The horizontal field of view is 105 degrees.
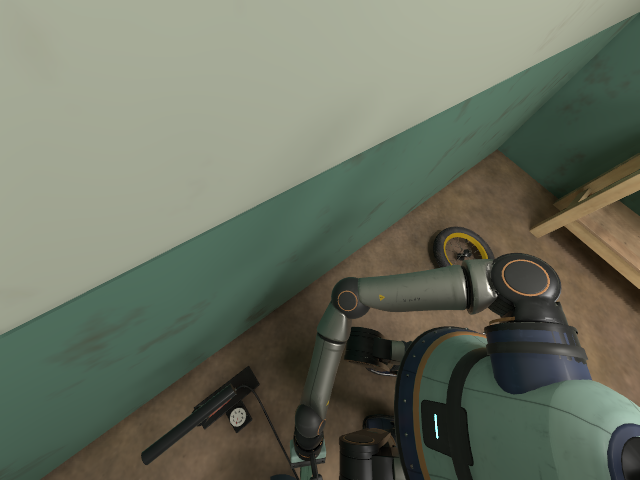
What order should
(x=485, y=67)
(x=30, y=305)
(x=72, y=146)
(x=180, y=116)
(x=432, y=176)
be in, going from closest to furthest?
1. (x=72, y=146)
2. (x=180, y=116)
3. (x=30, y=305)
4. (x=485, y=67)
5. (x=432, y=176)

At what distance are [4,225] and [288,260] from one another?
0.525 m

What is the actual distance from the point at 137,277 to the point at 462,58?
60.1 cm

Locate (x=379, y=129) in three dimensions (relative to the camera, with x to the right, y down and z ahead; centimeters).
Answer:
(10.3, -19.2, 42.7)

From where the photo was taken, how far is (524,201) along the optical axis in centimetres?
180.7

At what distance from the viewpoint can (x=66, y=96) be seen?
0.143 meters

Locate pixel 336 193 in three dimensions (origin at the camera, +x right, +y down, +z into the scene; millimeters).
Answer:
(35, -98, 519)

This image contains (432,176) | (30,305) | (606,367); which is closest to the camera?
(30,305)

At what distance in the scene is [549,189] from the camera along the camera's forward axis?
1899 mm

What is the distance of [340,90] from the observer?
0.287 meters

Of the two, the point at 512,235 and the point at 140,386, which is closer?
the point at 140,386

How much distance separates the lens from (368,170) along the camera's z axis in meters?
0.534

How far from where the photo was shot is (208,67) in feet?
0.587

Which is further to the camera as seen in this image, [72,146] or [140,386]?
[140,386]

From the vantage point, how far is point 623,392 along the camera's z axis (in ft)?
4.204

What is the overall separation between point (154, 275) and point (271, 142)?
0.235 m

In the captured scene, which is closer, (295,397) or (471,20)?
(471,20)

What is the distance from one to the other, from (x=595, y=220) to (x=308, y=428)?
1995mm

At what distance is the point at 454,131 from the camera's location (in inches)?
29.08

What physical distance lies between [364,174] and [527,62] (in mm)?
608

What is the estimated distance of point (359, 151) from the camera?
0.443 m

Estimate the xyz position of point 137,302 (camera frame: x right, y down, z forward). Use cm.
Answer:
(-26.3, 9.0, 35.5)

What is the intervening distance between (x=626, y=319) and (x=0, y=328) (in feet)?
8.318
